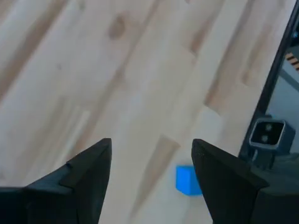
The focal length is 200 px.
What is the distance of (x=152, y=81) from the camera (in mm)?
268

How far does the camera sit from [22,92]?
0.683ft

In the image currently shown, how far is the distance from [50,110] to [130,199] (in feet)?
0.47

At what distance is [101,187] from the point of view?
0.279 ft

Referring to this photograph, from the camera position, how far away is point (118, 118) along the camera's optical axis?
24.8cm

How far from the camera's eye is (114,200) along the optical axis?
0.794ft

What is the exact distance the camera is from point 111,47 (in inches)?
9.80

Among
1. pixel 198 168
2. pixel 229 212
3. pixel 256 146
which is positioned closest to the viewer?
pixel 229 212

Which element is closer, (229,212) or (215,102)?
(229,212)

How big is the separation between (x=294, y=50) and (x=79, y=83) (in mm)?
1758

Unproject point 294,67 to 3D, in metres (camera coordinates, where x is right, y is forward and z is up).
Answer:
(1.114, 1.615, 0.339)

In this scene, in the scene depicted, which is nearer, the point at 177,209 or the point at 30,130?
the point at 30,130

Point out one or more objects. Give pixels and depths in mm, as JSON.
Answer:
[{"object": "block", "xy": [187, 180], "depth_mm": 252}]

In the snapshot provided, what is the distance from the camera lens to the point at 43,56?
0.716 feet

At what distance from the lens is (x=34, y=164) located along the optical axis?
0.21 meters

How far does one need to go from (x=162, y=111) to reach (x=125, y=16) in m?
0.13

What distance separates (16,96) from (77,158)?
0.17 meters

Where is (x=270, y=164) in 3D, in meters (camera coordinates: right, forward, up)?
(0.161, 0.277, -0.070)
